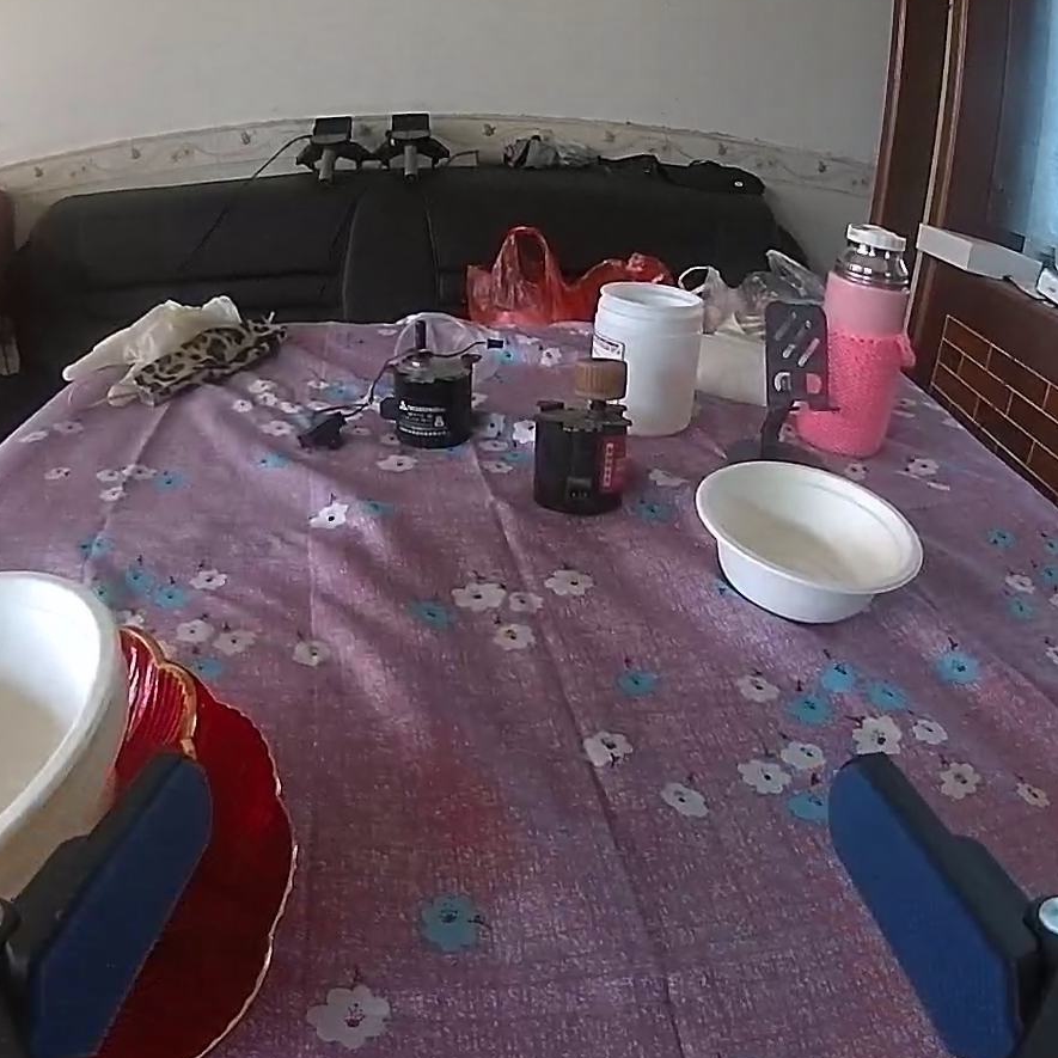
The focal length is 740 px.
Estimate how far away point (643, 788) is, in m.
0.282
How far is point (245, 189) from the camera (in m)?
1.427
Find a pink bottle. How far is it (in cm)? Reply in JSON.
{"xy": [869, 287], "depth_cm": 48.7}
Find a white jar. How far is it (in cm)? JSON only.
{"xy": [643, 325], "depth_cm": 51.8}
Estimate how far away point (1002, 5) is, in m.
1.009
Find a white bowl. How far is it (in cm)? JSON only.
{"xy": [809, 546], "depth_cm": 42.9}
